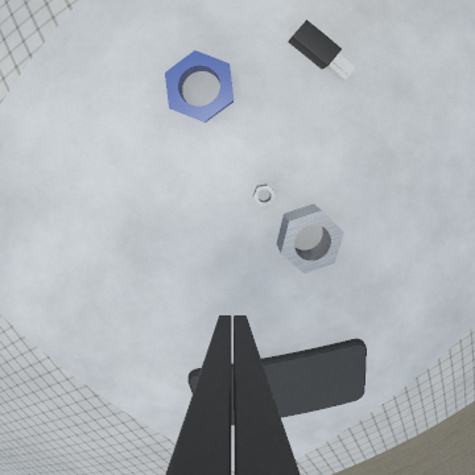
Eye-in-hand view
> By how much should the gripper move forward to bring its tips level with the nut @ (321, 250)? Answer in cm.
9.9 centimeters.
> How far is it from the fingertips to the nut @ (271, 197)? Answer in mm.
110 millimeters.
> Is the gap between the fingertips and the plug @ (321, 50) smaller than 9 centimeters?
No.
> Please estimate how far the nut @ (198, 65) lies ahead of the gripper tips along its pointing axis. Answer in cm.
8.8 centimeters.
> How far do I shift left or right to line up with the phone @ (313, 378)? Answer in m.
Right: 0.068 meters.
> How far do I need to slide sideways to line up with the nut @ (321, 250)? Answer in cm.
Right: 6.1 centimeters.
